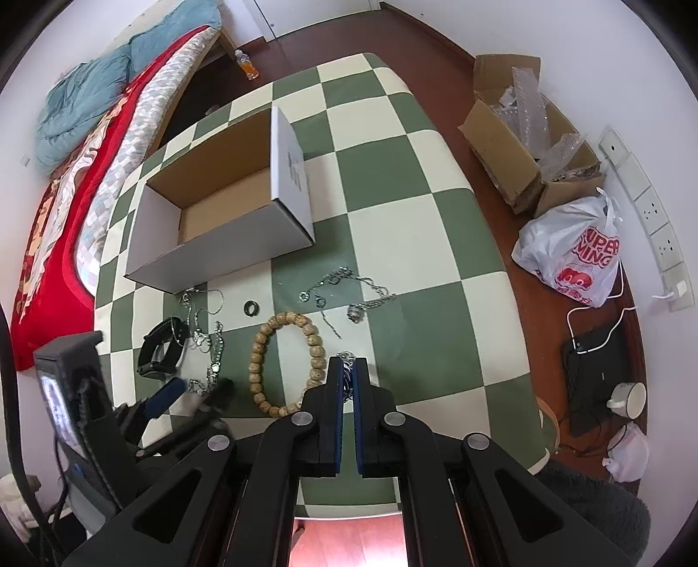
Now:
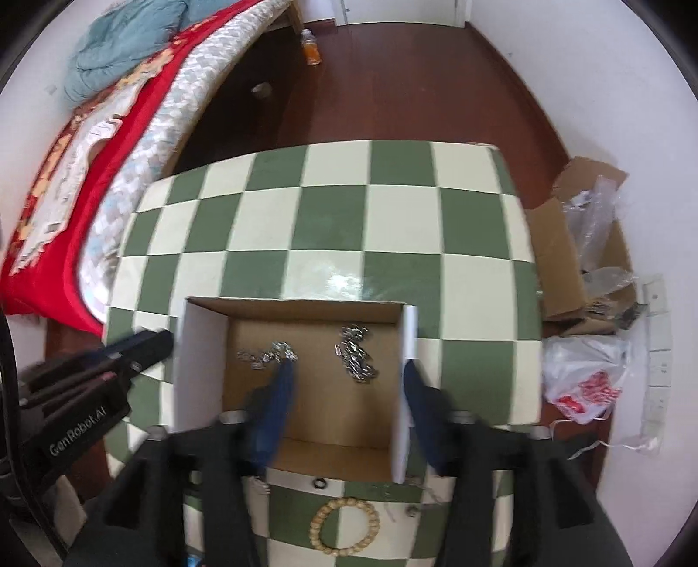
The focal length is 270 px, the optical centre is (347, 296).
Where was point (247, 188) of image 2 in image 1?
[193, 139]
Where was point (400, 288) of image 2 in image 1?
[297, 137]
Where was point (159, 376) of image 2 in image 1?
[133, 287]
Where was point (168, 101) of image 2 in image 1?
[132, 127]
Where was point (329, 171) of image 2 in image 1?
[246, 106]
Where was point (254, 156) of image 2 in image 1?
[196, 124]
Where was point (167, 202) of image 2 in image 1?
[140, 177]
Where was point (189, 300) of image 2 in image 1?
[147, 184]
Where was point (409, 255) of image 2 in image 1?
[302, 120]
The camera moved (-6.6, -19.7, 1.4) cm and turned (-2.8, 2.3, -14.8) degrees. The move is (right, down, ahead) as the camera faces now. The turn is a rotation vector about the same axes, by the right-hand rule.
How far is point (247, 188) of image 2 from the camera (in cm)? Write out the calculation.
In image 1: (193, 139)
Lens distortion: too large to triangulate
Depth by eye: about 29.6 cm
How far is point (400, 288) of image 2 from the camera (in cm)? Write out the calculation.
In image 1: (297, 137)
Lens distortion: too large to triangulate
Depth by eye: about 24.1 cm
